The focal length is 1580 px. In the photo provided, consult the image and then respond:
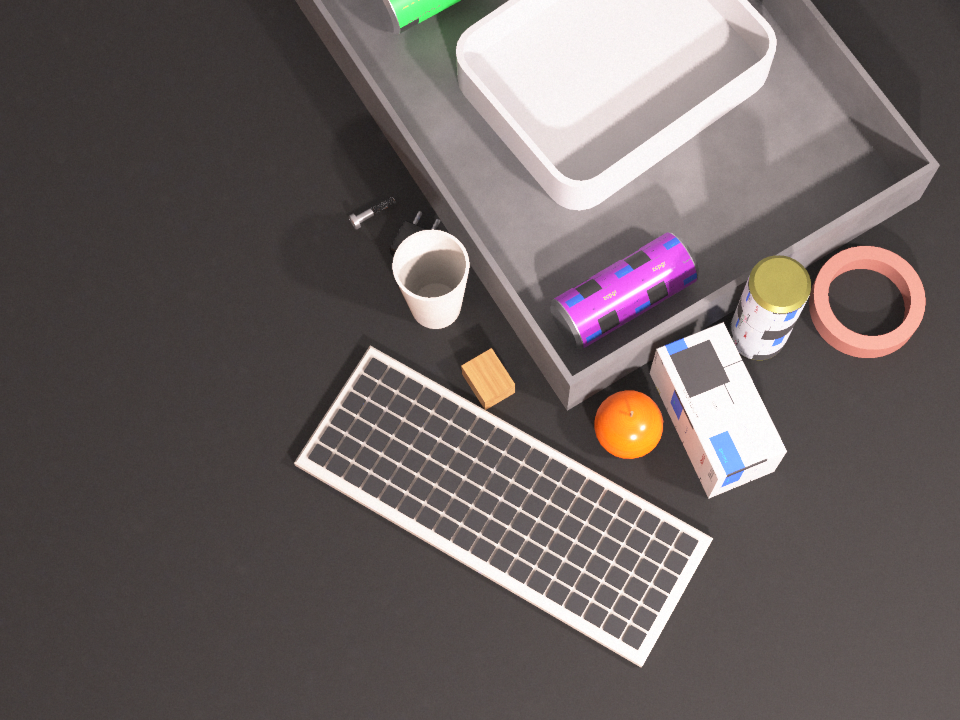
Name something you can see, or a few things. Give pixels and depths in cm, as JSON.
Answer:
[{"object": "can", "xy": [624, 290], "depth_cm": 142.7}, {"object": "bin", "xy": [608, 83], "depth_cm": 154.9}]

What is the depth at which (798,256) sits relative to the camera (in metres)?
1.437

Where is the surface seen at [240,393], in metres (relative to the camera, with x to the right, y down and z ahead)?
(-0.221, 0.031, 1.459)

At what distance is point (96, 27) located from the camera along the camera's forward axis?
1585mm

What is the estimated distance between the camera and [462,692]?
1369mm

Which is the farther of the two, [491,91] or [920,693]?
[491,91]

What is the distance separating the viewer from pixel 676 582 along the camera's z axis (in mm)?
1383

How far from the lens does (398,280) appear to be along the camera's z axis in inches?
54.51

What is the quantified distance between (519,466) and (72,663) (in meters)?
0.429

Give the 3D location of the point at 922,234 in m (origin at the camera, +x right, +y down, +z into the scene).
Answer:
(0.420, -0.119, 1.499)

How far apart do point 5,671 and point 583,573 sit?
51.3 centimetres

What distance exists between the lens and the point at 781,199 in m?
1.509

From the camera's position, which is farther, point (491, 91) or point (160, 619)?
point (491, 91)

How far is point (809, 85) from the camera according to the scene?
5.077 ft

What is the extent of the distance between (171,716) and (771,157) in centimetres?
76.1

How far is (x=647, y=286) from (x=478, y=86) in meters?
0.254

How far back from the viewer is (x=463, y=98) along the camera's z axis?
1.549m
